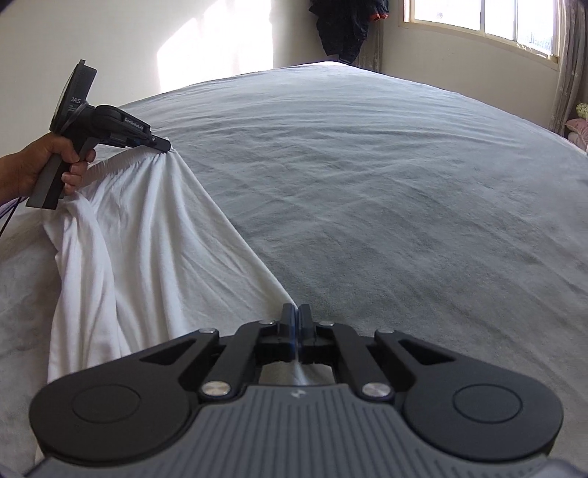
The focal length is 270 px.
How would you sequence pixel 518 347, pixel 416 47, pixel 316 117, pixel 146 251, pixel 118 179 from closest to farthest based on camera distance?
pixel 518 347 → pixel 146 251 → pixel 118 179 → pixel 316 117 → pixel 416 47

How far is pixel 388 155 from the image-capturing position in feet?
1.151

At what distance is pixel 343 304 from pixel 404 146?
31.5cm

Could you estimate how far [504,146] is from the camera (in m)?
0.441

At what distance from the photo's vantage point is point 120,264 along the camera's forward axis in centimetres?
18.9

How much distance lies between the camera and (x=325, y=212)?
0.813 ft

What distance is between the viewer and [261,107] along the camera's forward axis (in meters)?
0.562

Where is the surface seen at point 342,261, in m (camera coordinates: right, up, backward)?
(0.034, -0.012, -0.201)

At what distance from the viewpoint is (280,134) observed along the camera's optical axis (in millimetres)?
415

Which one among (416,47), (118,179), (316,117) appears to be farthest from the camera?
(416,47)

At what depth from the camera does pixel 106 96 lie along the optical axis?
3.661 feet

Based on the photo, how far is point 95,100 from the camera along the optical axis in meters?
1.079

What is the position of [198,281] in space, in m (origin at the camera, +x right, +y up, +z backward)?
(-0.068, -0.025, -0.180)

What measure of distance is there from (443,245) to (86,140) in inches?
16.46

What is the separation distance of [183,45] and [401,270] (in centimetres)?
186.0

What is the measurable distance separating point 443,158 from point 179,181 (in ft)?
1.176

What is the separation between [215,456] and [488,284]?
0.218 meters

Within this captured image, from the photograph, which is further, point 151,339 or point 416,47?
point 416,47

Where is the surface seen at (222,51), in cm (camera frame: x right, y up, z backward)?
(-51.5, 134.1, -150.9)

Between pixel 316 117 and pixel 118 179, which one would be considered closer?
pixel 118 179

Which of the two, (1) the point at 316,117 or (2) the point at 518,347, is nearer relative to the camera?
(2) the point at 518,347

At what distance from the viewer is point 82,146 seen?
0.832ft

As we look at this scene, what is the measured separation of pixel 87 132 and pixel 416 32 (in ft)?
8.295
